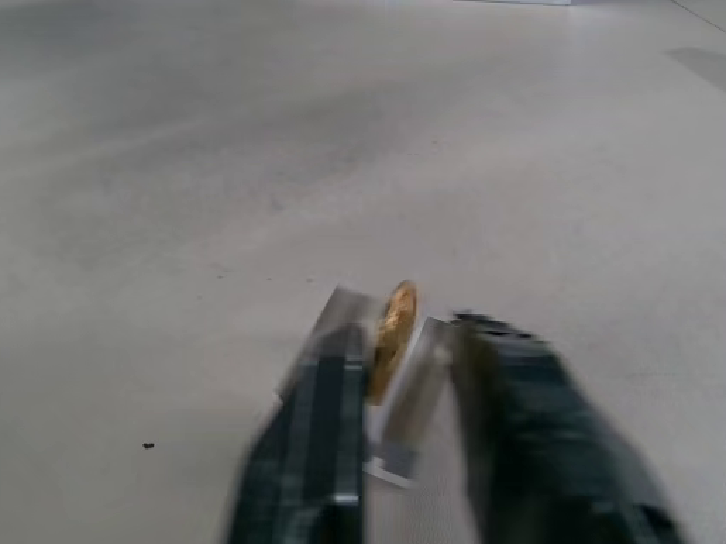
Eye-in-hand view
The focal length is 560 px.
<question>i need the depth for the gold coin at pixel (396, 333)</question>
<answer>4 inches.</answer>
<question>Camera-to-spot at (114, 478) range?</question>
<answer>4 inches.</answer>
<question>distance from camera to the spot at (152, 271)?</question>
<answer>5 inches.</answer>
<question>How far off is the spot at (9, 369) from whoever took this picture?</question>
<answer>4 inches.</answer>
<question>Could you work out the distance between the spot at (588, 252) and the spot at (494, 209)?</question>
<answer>1 inch.</answer>
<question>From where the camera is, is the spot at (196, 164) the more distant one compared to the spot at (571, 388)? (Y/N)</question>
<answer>Y.</answer>
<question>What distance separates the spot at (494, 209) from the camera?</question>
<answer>6 inches.</answer>
